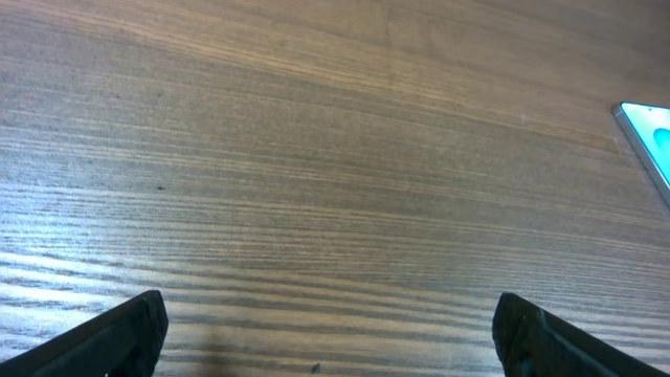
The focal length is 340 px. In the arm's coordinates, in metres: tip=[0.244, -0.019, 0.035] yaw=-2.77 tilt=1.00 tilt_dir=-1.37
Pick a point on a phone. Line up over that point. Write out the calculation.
Phone: pixel (643, 119)
Where the gripper would land: (301, 331)
Error right in the picture ~ 0.274 m
Error up in the picture ~ 0.172 m
Picture right, in the arm's axes = (cos(yaw), sin(yaw)) = (cos(-2.77), sin(-2.77)) = (-0.932, -0.363)
Picture up, in the arm's axes = (-sin(yaw), cos(yaw)) = (0.363, -0.932)
Move = error right * picture right + error up * picture up = 0.274 * (-0.932, -0.363) + 0.172 * (0.363, -0.932) = (-0.193, -0.260) m
New position = tip + move = (0.244, -0.019) + (-0.193, -0.260) = (0.051, -0.279) m
Length of the move = sqrt((-0.193)**2 + (-0.260)**2) = 0.324 m
Lined up before moving (within 0.02 m)? 0.324 >= 0.02, so no
